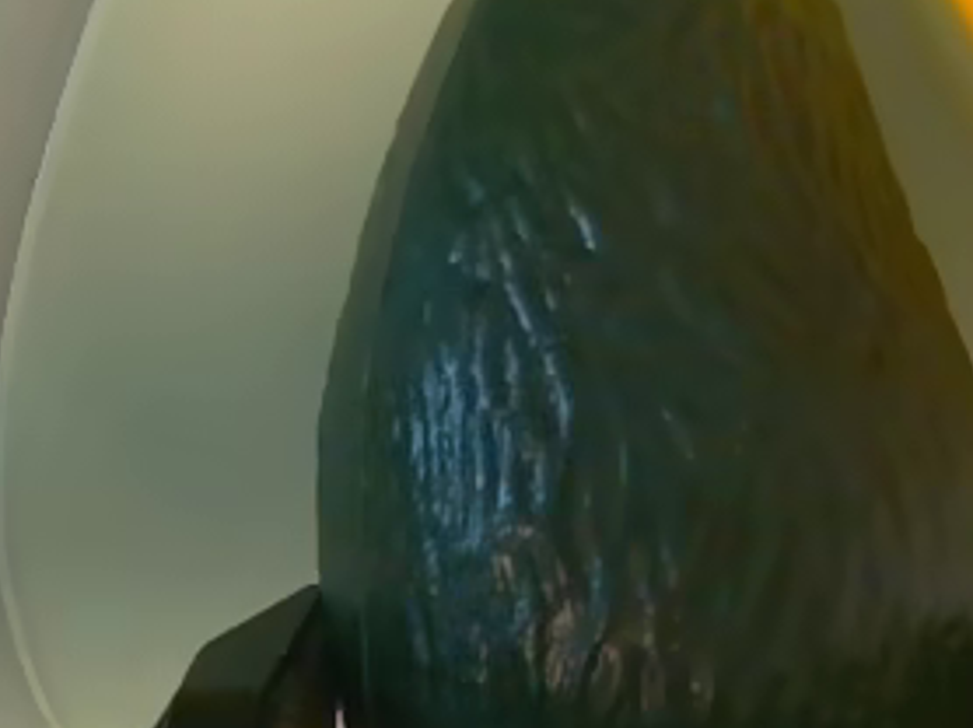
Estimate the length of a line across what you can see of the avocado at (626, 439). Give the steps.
Physical span ~ 5.2 cm
Edge pixels: (320, 501), (972, 370)
Apparent span = sqrt((972 - 320)**2 + (501 - 370)**2) = 665 px
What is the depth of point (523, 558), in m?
0.098
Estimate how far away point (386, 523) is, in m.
0.103
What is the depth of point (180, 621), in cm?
15.5
